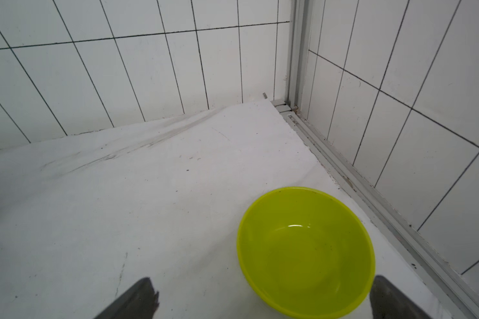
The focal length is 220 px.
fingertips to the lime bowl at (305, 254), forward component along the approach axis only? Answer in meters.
Approximately 0.100 m.
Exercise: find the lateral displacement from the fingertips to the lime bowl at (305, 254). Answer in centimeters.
4.6 cm to the right, roughly.
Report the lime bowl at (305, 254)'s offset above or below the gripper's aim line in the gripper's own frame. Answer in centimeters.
It's 8.8 cm down.
